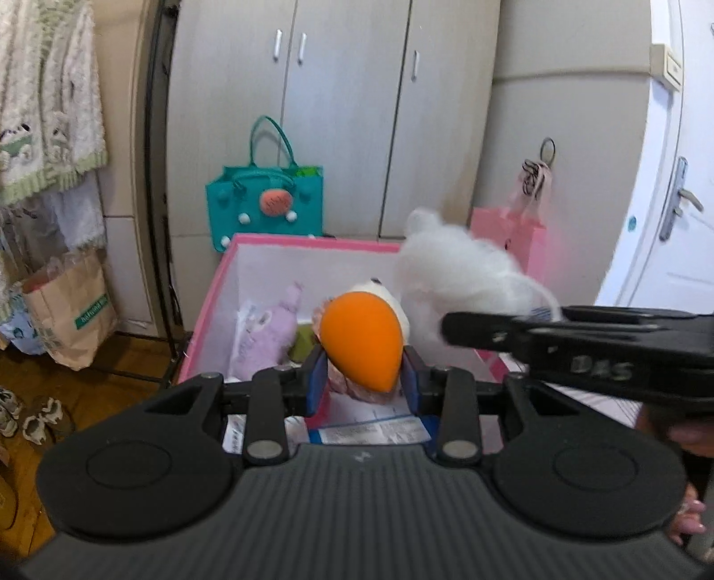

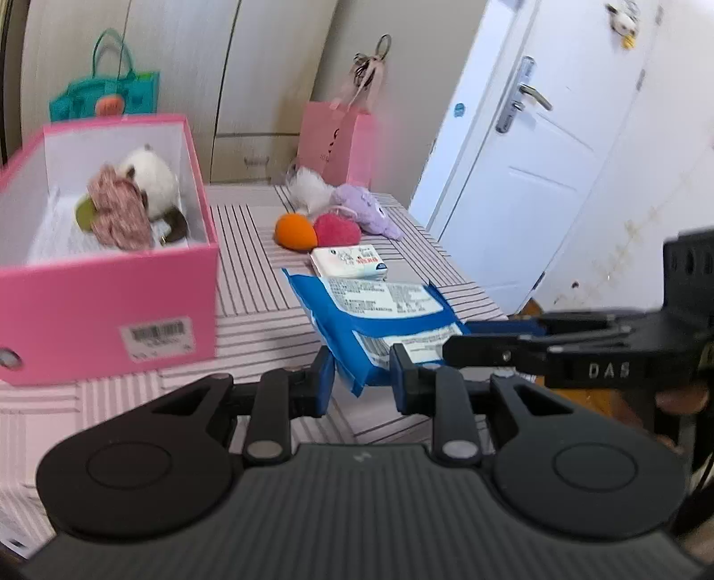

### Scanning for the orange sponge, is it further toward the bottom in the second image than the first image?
no

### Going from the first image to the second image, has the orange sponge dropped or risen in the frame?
risen

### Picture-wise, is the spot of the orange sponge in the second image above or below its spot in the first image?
above

